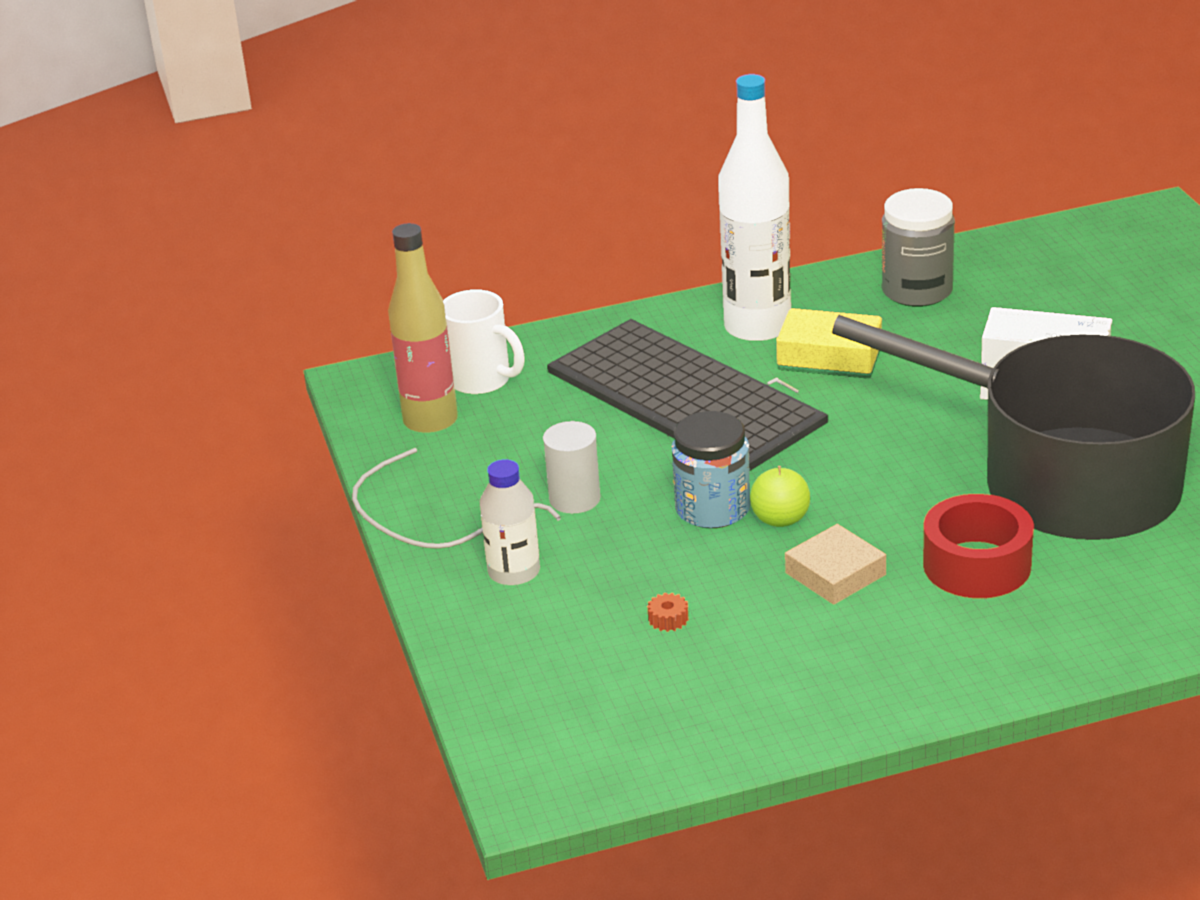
Order the spot at pixel (993, 210) and the jar at (918, 248) by distance to the camera: which is closest?
Answer:
the jar at (918, 248)
Order the spot at pixel (652, 74) and the bottle at (754, 224) by distance to the camera: which is closest?
Answer:
the bottle at (754, 224)
Order the spot at pixel (1129, 656) and the sponge at (823, 349) by distance to the camera: which is closest?
Answer:
the spot at pixel (1129, 656)
Order the spot at pixel (631, 154) and the keyboard at (683, 387) by distance to the camera: which is closest?
Answer:
the keyboard at (683, 387)
Order the spot at pixel (456, 825) and the spot at pixel (894, 691) by distance to the camera: which is closest?
Answer:
the spot at pixel (894, 691)
Distance between the keyboard at (683, 387) and the spot at pixel (993, 210) please
Answer:
~1.74 m
